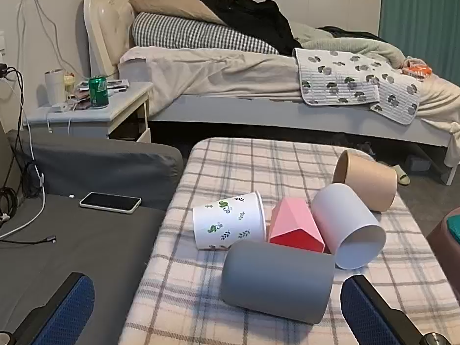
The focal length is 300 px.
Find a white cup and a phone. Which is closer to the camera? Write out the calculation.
White cup: at (220, 223), depth ≈ 34.0 cm
Phone: at (95, 201), depth ≈ 78.0 cm
Depths: 34.0 < 78.0
Closer to the camera: white cup
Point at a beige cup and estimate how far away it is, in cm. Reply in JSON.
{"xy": [373, 181], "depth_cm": 40.0}
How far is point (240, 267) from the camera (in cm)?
26.9
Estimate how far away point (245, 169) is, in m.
0.55
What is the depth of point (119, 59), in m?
1.42
